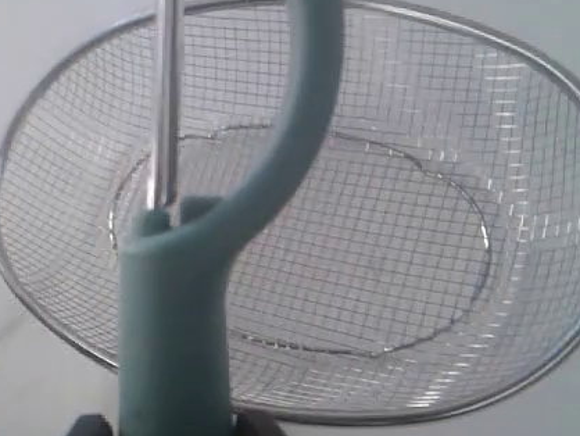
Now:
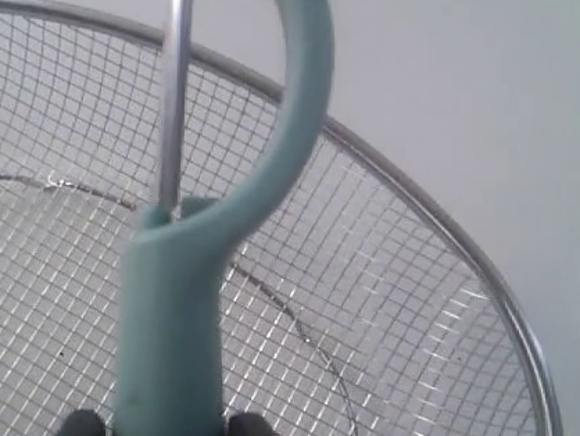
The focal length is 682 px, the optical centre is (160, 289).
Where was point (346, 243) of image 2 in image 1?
[448, 102]
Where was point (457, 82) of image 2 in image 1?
out of view
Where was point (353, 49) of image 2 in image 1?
out of view
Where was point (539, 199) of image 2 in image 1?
out of view
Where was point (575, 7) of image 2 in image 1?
out of view
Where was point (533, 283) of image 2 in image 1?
out of view
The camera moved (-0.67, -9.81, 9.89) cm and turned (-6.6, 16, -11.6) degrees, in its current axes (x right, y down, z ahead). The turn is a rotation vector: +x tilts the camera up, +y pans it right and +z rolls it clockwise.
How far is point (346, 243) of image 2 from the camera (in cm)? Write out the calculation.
Match in image 1: (448, 102)
Lens distortion: small
Corrected for the turn = (448, 102) rotated by (6.6, -16, 11.6) degrees = (286, 75)
Shift in y = 75 - 243 = -168 px
Pixels from centre = 75 - 289 = -214 px
Depth = (focal length * move down - pixels from centre * move ahead) / shift = (682 * (-9.81) - (-214) * 9.89) / (-168) = (-6690.42 - (-2116.46)) / (-168) = -4573.96 / (-168) = 27.2 cm
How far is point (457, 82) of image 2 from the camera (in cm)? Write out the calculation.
Match in image 1: out of view, so can't triangulate
Estimated depth: about 29.4 cm
